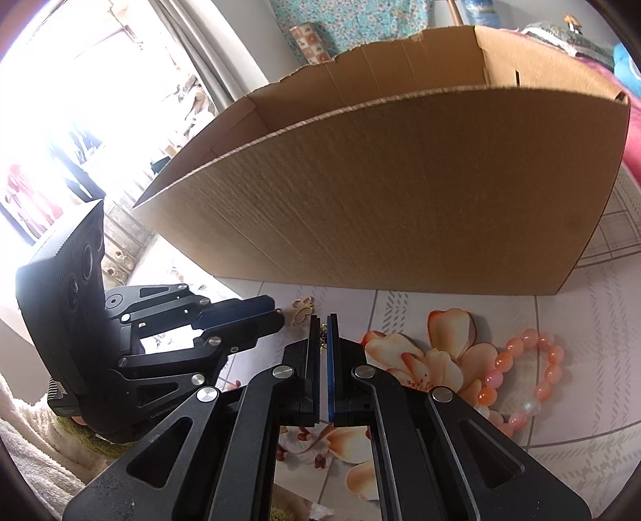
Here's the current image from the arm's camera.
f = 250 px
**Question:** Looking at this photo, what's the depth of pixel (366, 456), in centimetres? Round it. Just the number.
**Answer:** 11

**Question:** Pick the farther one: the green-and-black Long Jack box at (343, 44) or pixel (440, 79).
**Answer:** no green-and-black Long Jack box in view

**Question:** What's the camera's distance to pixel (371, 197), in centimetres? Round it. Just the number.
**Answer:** 9

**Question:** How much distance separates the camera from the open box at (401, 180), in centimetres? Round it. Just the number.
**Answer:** 8

